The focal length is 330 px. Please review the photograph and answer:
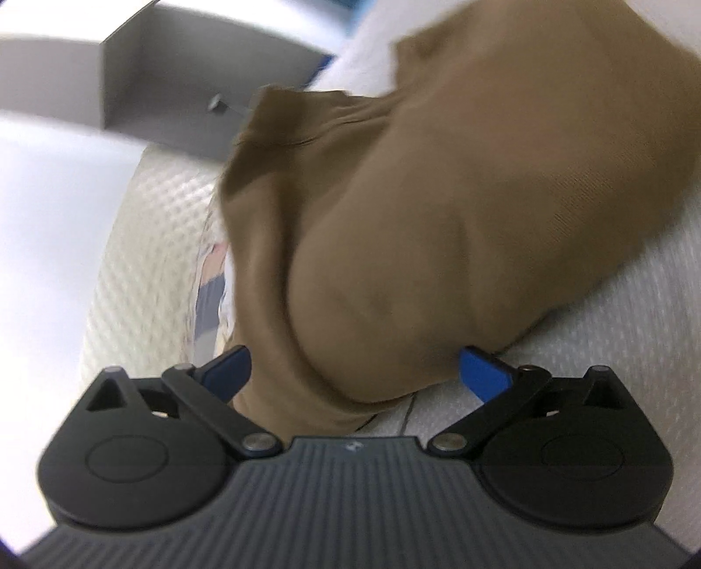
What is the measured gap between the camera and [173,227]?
1.031 meters

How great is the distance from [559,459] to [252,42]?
61.23 inches

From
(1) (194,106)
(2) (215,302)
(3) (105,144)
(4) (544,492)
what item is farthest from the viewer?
(1) (194,106)

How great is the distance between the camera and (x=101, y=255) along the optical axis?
915 millimetres

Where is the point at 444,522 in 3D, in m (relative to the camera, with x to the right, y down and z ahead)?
(0.013, 0.037, 0.037)

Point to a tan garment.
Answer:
(438, 210)

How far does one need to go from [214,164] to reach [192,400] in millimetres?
1354

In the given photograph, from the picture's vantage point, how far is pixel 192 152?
120.2 centimetres

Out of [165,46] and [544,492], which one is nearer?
[544,492]

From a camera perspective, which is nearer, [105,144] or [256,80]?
[105,144]

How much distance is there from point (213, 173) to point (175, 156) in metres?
0.188

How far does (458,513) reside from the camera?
0.038 metres

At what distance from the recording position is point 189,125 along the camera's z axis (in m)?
1.236

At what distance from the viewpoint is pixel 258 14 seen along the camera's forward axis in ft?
3.568

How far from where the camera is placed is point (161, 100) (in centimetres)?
119.9

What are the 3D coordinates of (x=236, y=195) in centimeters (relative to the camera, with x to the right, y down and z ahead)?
(-10.7, -6.9, 27.1)

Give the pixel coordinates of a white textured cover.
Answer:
(614, 350)

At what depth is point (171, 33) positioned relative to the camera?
3.129 feet

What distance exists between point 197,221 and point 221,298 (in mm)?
412
